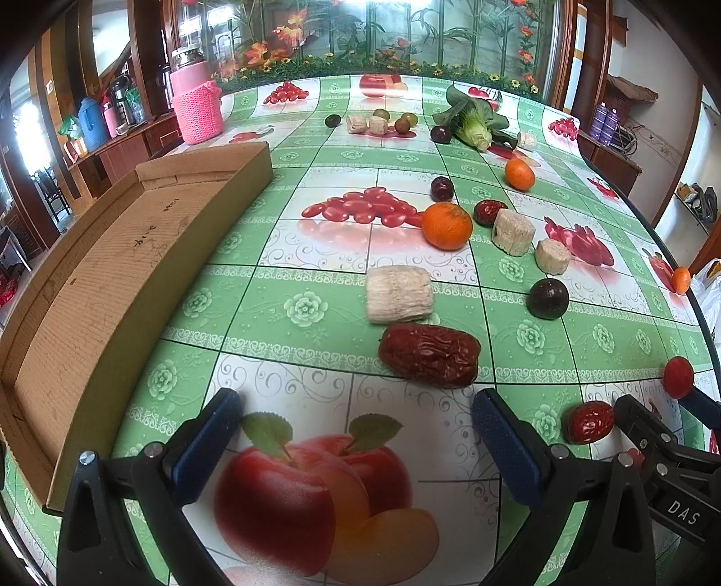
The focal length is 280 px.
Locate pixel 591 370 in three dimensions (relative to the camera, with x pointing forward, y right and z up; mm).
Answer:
(115, 137, -35)

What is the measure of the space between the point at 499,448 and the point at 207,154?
12.12 inches

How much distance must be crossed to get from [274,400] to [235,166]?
0.217 metres

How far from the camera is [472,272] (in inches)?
6.21

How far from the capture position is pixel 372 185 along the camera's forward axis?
21.7 cm

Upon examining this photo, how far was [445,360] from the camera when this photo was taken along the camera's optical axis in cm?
10.2

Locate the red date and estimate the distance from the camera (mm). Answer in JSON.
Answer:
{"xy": [431, 355], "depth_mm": 104}

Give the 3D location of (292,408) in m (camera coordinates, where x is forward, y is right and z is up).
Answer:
(0.110, -0.027, -0.041)

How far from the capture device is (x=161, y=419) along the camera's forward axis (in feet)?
0.332

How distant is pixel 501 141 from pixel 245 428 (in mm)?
439

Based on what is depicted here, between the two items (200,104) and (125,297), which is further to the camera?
(200,104)

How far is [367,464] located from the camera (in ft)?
0.315

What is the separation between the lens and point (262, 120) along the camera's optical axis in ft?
1.278

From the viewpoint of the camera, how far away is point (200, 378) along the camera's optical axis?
116mm

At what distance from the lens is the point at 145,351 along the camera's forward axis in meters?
0.114

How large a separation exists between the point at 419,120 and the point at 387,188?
27.2 centimetres

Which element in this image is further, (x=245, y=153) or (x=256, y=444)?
(x=245, y=153)

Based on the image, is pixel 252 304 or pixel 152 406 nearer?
pixel 152 406
